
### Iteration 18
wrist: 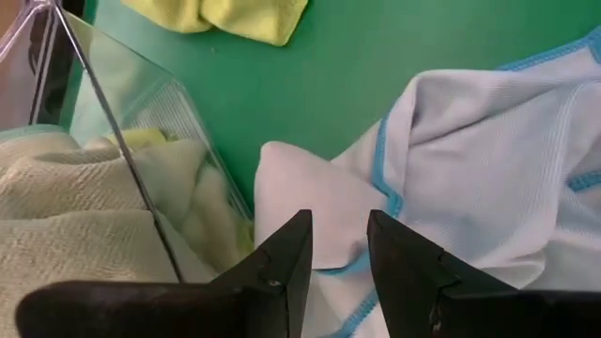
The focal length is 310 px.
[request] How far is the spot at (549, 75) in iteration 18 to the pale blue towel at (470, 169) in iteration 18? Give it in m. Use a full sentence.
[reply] The straight-line distance between the spot at (549, 75) in iteration 18 and the pale blue towel at (470, 169) in iteration 18 is 0.071 metres.

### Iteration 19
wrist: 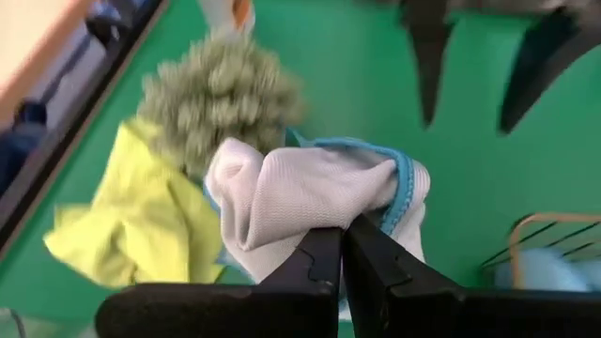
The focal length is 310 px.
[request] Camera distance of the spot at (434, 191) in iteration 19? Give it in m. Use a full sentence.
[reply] Looking through the camera, the spot at (434, 191) in iteration 19 is about 0.339 metres away.
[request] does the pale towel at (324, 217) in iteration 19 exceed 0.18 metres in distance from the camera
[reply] No

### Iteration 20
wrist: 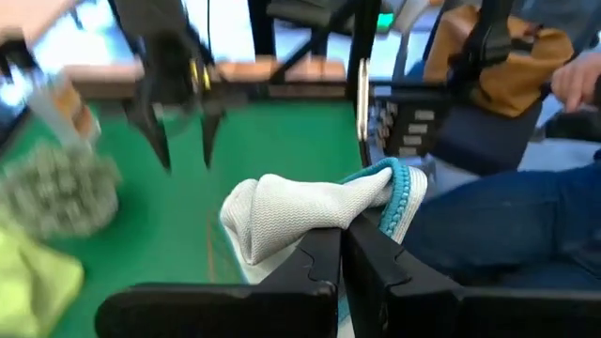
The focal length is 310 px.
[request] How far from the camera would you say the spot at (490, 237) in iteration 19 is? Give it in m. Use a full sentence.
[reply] The camera depth at the spot at (490, 237) in iteration 19 is 0.315 metres.
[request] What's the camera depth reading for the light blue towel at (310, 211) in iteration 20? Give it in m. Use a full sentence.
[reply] The image puts the light blue towel at (310, 211) in iteration 20 at a depth of 0.092 metres.

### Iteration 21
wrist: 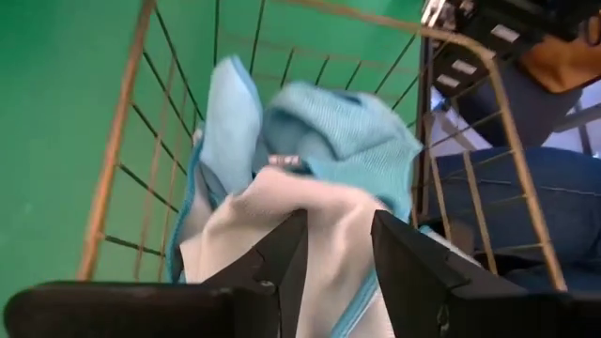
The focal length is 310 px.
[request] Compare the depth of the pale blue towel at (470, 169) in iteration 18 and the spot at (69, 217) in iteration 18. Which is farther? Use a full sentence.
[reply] Of the pale blue towel at (470, 169) in iteration 18 and the spot at (69, 217) in iteration 18, the more remote from the camera is the pale blue towel at (470, 169) in iteration 18.
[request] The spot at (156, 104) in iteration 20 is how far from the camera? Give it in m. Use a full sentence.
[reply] Measured from the camera, the spot at (156, 104) in iteration 20 is 0.355 metres away.

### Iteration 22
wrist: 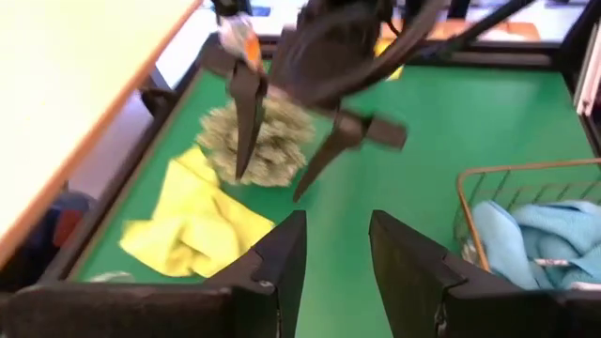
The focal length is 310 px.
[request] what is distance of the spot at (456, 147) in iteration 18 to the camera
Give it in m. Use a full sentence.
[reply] The spot at (456, 147) in iteration 18 sits 0.168 metres from the camera.
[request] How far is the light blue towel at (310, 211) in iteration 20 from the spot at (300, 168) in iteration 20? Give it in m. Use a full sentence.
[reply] The estimated distance from the spot at (300, 168) in iteration 20 to the light blue towel at (310, 211) in iteration 20 is 0.499 metres.
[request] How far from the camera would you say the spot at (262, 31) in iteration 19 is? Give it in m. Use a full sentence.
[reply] The depth of the spot at (262, 31) in iteration 19 is 0.458 metres.
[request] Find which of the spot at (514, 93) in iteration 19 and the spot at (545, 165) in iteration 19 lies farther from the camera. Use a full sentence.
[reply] Between the spot at (514, 93) in iteration 19 and the spot at (545, 165) in iteration 19, the object deeper in the scene is the spot at (545, 165) in iteration 19.
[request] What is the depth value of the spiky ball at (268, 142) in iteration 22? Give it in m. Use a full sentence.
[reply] The distance between the lens and the spiky ball at (268, 142) in iteration 22 is 0.381 metres.
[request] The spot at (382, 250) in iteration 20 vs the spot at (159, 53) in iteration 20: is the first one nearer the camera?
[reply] Yes
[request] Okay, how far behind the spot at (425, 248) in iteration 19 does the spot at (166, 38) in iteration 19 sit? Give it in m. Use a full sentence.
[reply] The spot at (166, 38) in iteration 19 is farther from the camera than the spot at (425, 248) in iteration 19 by 0.154 metres.
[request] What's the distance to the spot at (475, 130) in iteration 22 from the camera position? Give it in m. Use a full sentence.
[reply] The distance between the lens and the spot at (475, 130) in iteration 22 is 0.502 metres.
